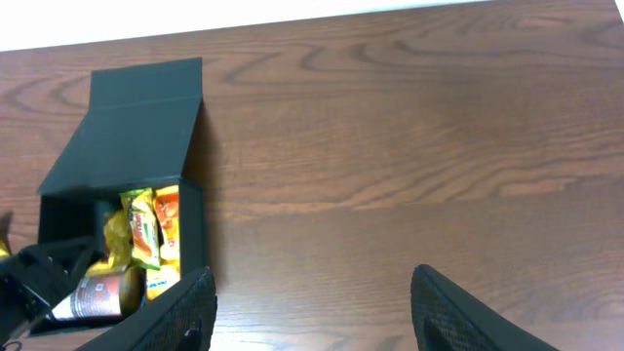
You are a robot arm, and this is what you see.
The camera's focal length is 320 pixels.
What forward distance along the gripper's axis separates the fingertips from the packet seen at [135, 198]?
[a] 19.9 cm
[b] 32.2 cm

[b]

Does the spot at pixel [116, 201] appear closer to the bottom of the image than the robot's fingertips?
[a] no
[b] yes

[a]

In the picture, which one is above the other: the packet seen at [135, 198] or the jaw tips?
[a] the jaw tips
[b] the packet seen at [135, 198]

[b]

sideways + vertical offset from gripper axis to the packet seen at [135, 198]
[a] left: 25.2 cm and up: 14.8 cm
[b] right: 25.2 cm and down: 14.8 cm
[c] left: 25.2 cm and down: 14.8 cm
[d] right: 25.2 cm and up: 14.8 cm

[c]

